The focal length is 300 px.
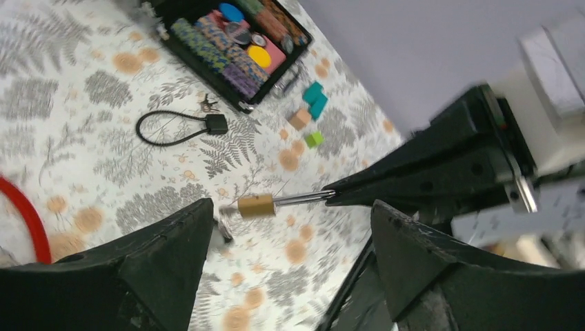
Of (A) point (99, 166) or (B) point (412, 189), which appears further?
(A) point (99, 166)

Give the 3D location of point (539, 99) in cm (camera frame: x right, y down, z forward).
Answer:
(12.1, -3.4, 14.5)

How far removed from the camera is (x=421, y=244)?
0.089 m

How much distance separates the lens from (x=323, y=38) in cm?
78.9

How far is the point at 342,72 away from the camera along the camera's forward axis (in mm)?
780

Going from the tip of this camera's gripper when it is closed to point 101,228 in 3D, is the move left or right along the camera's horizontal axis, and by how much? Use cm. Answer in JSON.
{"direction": "left", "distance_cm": 24.1}

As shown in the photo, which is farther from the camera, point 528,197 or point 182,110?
point 182,110

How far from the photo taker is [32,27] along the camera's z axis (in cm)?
40.9

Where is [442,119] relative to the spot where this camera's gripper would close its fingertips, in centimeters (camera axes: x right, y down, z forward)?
(9.3, -4.9, 3.1)

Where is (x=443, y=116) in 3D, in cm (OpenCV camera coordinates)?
(9.2, -3.2, 18.1)

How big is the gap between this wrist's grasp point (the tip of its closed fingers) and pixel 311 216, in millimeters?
419

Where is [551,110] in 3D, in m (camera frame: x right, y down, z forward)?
(0.118, -0.027, 0.134)

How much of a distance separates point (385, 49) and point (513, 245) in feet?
2.224

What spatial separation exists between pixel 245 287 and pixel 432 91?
644mm

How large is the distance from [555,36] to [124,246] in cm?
18.0

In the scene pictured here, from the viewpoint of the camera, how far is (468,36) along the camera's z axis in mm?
645

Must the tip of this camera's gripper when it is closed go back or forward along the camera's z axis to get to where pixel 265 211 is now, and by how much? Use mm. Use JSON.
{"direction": "forward", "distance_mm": 77}

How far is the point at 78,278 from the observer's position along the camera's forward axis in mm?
58

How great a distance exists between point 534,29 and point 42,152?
85.5 cm

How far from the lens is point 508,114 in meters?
0.168

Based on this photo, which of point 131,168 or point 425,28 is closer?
point 131,168

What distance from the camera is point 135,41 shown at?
488mm

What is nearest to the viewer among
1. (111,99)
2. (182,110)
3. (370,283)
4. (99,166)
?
(99,166)

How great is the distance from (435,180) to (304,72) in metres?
0.565

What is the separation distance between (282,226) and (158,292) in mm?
432

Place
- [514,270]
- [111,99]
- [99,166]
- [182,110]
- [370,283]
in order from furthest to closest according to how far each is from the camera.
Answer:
[370,283] → [182,110] → [111,99] → [99,166] → [514,270]

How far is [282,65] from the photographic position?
622 mm
